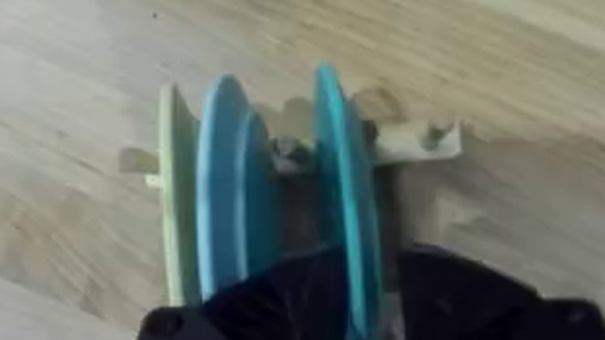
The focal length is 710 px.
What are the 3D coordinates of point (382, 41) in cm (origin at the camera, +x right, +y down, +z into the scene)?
(3.4, -5.4, 29.9)

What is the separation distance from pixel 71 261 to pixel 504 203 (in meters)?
0.183

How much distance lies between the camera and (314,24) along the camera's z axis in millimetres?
302

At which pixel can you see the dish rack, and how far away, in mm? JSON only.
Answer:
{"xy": [427, 146], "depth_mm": 280}

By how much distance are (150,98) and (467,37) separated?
0.441 ft

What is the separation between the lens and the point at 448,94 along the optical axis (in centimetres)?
29.6

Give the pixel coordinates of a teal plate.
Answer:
[343,203]

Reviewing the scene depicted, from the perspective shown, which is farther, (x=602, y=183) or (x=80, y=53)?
(x=80, y=53)

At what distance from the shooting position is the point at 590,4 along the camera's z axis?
29.3 centimetres

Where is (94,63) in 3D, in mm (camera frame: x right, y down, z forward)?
(-86, -44, 308)

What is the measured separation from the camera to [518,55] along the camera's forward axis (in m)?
0.294

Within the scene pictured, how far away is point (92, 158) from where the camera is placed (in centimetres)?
30.7

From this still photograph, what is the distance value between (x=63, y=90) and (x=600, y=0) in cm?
22.7

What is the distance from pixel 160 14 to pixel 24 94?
0.066 meters

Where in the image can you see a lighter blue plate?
(232, 193)

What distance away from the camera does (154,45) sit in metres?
0.307

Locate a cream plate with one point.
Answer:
[174,203]

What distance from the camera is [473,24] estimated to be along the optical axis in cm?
29.6

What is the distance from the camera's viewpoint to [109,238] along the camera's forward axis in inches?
11.97

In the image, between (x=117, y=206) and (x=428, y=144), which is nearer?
(x=428, y=144)
